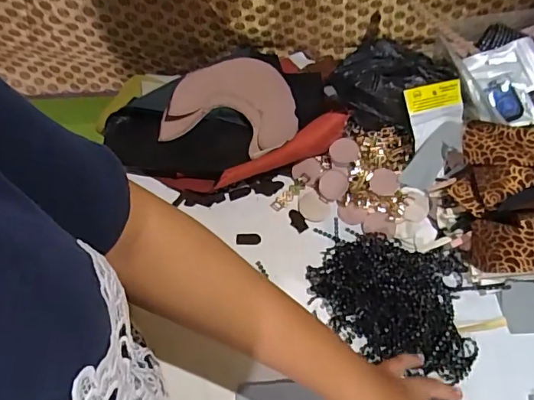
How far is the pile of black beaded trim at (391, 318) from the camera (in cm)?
45.2
